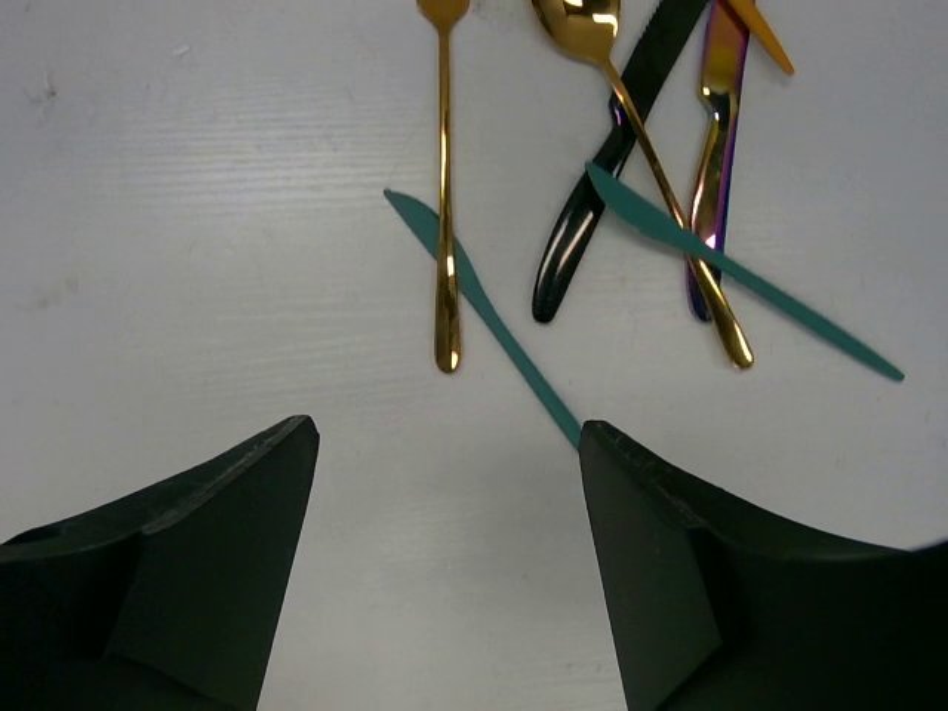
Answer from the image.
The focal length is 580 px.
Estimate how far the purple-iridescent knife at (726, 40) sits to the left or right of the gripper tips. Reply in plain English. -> I need to move sideways to line up with the purple-iridescent knife at (726, 40), and the move is 0.119 metres to the right.
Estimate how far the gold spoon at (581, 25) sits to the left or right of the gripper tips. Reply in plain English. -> I need to move sideways to line up with the gold spoon at (581, 25), and the move is 0.052 metres to the right.
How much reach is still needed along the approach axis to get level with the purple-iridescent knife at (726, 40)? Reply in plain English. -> For the fingertips to be even with the purple-iridescent knife at (726, 40), the arm must advance 0.191 metres.
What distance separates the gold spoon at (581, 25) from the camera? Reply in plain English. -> The camera sees the gold spoon at (581, 25) at a depth of 0.241 metres.
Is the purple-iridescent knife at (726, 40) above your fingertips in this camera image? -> Yes.
